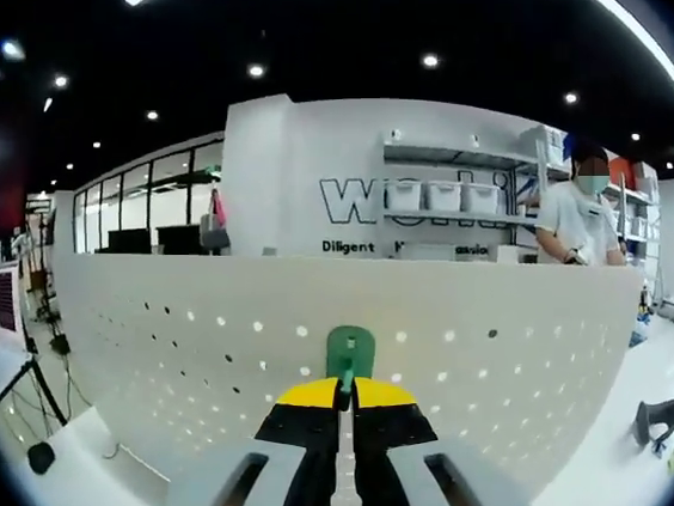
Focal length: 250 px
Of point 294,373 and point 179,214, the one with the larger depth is point 179,214.
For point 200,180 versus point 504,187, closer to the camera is point 504,187.
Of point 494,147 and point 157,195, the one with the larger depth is point 157,195.
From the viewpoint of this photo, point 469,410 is twelve centimetres away.
